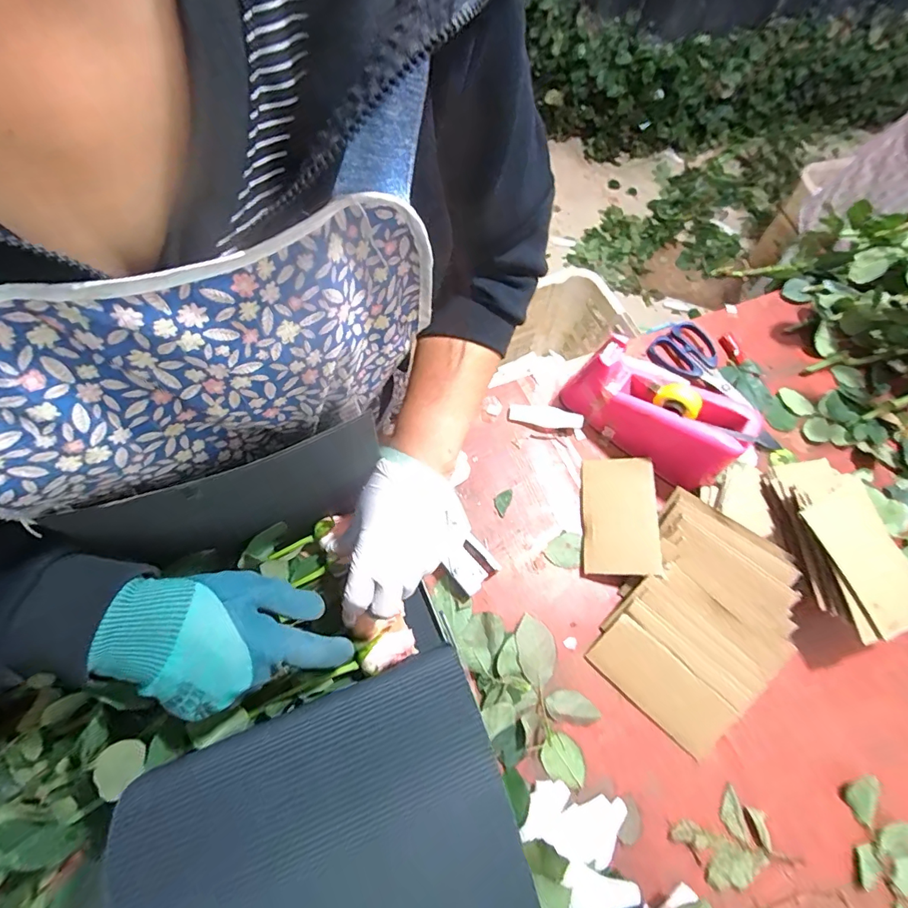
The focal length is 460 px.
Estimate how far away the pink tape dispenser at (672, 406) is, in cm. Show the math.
Opposite edges: (586, 362), (755, 454)
Physical size ≈ 23.1 cm
Size in the image = √((755 − 586)² + (454 − 362)²) = 192 px
Depth = focal length × physical size ÷ size in the image = 460 × 23.1 ÷ 192 = 55.3 cm
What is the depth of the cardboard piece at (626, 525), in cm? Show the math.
Opposite edges: (621, 458), (621, 577)
Physical size ≈ 13.7 cm
Size in the image = 577 − 458 = 119 px
Depth = focal length × physical size ÷ size in the image = 460 × 13.7 ÷ 119 = 53.0 cm
